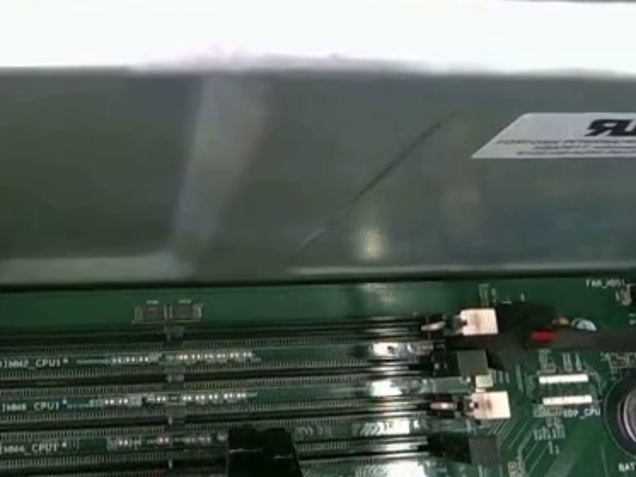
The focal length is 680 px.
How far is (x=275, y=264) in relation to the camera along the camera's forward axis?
16.5cm

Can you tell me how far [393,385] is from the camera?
0.186m

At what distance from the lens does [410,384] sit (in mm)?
187

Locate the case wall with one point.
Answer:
(196, 176)

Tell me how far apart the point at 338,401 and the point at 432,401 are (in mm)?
25

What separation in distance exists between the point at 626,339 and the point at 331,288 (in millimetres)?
71

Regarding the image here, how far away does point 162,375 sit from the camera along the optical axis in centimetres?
17.4

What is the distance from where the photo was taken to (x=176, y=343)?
176 millimetres

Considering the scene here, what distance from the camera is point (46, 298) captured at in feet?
0.559

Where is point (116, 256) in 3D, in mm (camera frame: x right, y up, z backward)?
(-48, -4, -159)

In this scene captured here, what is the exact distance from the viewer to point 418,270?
19.2 cm

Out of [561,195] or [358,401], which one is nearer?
[561,195]

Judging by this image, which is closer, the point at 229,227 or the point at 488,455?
the point at 229,227

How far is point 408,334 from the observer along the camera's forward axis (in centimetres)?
19.0

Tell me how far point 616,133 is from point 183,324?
0.389 ft

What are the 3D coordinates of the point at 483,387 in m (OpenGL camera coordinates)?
(0.042, -0.038, -0.184)

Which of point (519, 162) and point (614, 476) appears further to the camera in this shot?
point (614, 476)

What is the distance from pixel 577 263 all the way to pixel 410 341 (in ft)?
0.166
